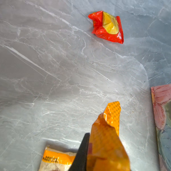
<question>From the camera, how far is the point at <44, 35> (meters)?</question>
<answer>0.243 m</answer>
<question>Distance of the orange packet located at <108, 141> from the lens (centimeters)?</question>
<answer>6.7 cm</answer>
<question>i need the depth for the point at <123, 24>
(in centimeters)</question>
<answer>28.0 cm</answer>
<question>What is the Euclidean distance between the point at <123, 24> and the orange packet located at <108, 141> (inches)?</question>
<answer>12.5 in</answer>
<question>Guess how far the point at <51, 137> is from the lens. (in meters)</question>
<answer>0.210 m</answer>
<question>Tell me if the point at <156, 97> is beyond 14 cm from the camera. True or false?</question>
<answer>true</answer>
